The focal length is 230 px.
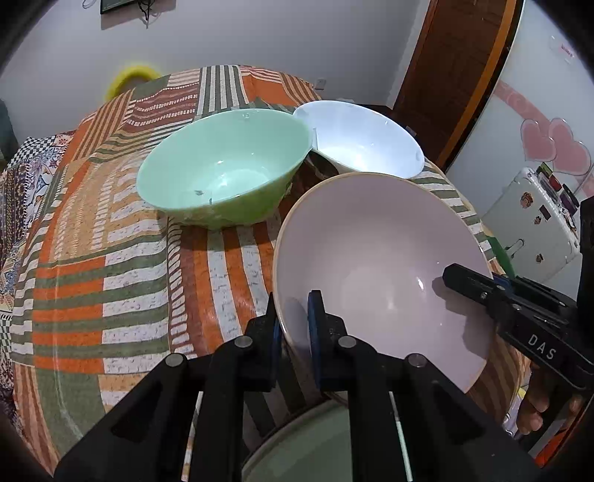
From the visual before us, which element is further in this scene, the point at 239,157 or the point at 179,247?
the point at 239,157

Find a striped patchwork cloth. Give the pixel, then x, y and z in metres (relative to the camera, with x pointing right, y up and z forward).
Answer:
(111, 278), at (-0.163, -0.034, 0.147)

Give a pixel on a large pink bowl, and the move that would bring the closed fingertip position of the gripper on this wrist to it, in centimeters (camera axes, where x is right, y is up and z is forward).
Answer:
(382, 267), offset (6.4, 1.4, 3.3)

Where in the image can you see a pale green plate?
(307, 448)

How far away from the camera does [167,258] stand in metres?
0.155

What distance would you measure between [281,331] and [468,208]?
0.940ft

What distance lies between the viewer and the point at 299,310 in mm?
109

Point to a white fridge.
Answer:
(535, 222)

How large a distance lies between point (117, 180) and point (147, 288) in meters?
0.151

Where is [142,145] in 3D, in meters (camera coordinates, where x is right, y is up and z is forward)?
(-0.245, 0.148, 0.276)

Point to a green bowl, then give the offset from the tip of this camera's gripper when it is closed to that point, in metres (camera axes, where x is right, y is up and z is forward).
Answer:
(222, 171), offset (-0.072, 0.100, 0.072)

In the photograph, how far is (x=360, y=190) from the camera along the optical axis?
153mm

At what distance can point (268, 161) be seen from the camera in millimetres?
198

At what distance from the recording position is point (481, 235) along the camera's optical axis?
0.212 m

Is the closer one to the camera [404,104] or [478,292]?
[478,292]

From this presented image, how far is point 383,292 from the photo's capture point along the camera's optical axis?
157 mm

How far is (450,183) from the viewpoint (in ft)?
0.887

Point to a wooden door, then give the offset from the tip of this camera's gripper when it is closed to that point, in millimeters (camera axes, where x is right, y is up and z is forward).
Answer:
(456, 74), offset (1217, 1300, 941)

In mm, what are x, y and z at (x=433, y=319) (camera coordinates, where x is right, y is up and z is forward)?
(99, -58, 138)

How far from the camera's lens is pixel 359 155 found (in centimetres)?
25.6

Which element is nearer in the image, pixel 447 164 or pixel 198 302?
pixel 198 302

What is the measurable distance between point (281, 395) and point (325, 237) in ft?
0.344

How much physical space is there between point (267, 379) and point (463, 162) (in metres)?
1.366
